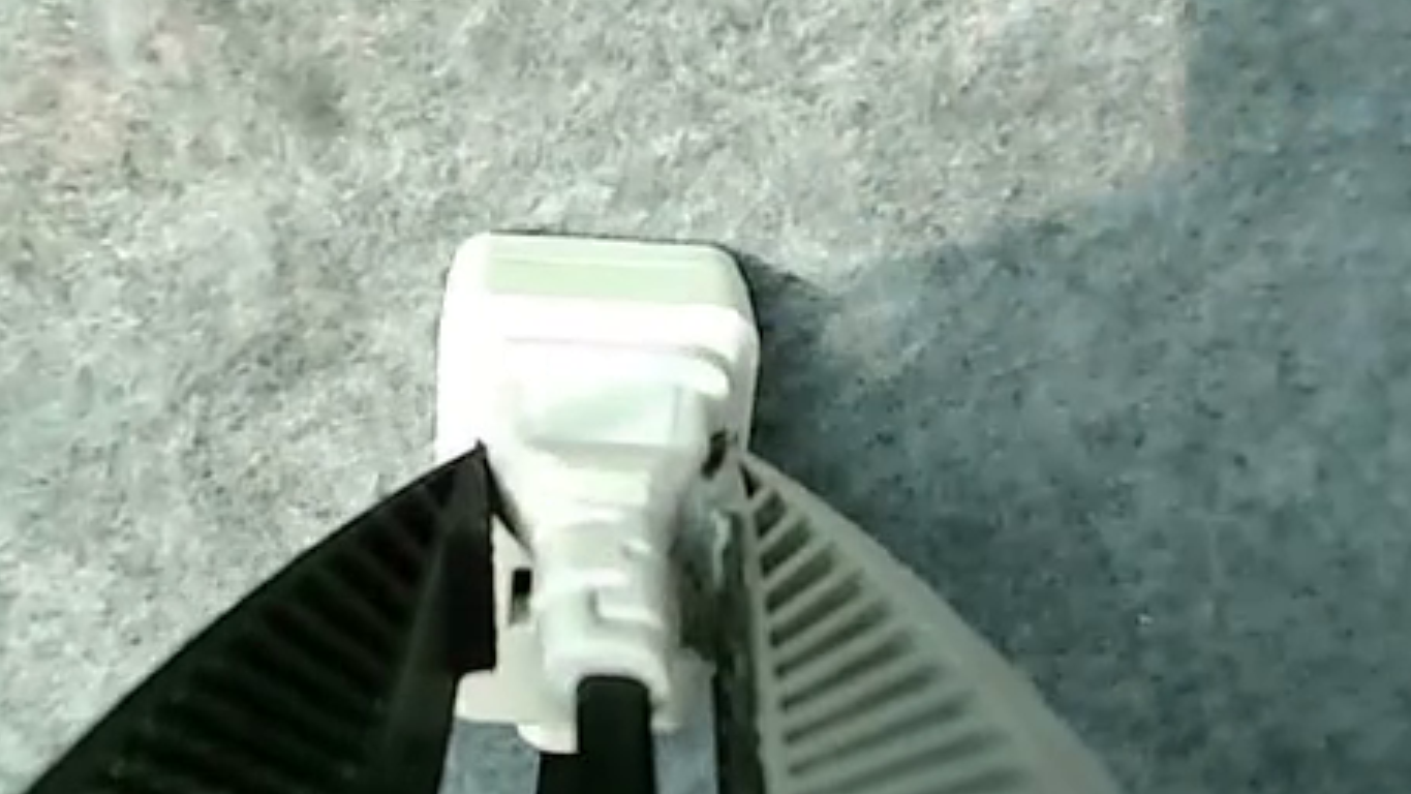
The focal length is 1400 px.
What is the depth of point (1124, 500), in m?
0.13
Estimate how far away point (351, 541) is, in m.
0.11
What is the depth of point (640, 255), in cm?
11.8
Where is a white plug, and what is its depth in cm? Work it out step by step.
Position in the image: (600, 361)
Endpoints: (579, 682), (605, 239)
Size in pixels = sqrt((605 - 579)^2 + (682 - 239)^2) = 444 px
Actual size ≈ 3.6 cm
Distance = focal length * actual size / size in pixels = 1400 * 3.6 / 444 = 11.4 cm
